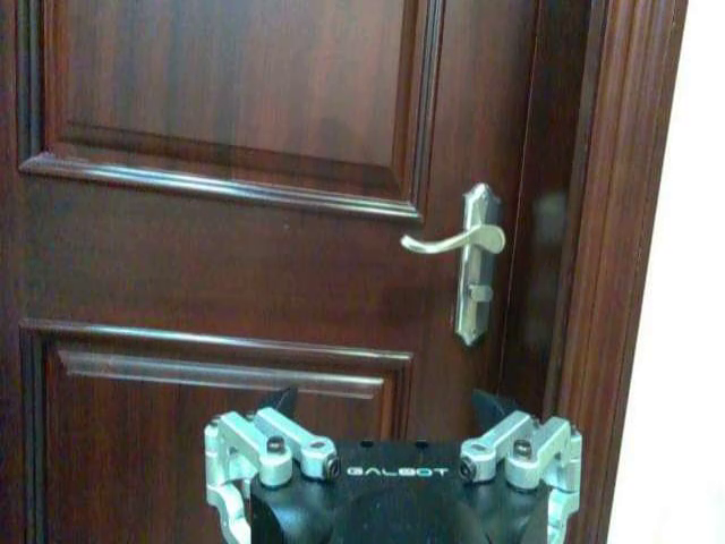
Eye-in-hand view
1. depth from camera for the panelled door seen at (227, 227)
41.6 cm
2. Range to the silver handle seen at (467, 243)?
39.2 cm
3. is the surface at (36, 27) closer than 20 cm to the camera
no
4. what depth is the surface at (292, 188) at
42.1 cm
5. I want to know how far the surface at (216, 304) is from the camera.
42.4 cm
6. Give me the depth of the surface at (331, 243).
42.8 cm
